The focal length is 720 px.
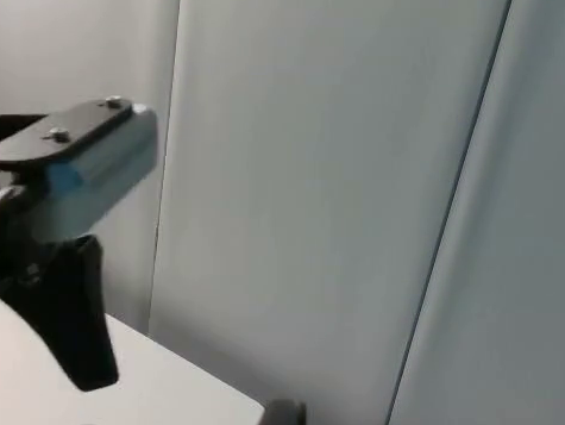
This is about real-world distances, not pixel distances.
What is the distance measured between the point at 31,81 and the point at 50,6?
0.396 feet

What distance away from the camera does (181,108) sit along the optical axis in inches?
35.26

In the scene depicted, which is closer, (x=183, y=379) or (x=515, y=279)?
(x=515, y=279)

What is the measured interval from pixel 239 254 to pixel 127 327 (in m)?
0.22

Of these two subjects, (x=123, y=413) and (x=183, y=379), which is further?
(x=183, y=379)

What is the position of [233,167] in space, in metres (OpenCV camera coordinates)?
(-0.058, -0.054, 0.869)

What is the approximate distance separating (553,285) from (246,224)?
36.9 centimetres

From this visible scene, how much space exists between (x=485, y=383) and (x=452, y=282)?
0.11 meters

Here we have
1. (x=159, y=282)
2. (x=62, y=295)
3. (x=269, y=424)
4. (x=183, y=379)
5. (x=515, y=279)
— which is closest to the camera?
(x=269, y=424)

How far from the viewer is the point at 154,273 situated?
39.78 inches

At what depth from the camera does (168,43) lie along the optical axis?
880 mm

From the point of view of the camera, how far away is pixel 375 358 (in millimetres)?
812

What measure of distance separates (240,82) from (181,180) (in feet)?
0.55

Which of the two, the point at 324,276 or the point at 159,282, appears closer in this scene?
the point at 324,276

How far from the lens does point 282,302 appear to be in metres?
0.88

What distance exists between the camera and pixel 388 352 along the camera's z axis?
0.80m

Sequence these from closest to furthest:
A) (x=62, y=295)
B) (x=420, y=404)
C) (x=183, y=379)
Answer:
1. (x=62, y=295)
2. (x=420, y=404)
3. (x=183, y=379)

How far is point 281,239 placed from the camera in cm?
85.2

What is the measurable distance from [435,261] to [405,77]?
7.27 inches

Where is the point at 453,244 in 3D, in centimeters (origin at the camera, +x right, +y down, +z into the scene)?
(17.0, 3.2, 71.3)

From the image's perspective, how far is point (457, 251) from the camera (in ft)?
2.34

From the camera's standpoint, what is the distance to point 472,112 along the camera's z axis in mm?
671

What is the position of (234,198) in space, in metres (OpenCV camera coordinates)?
(-0.058, -0.017, 0.881)
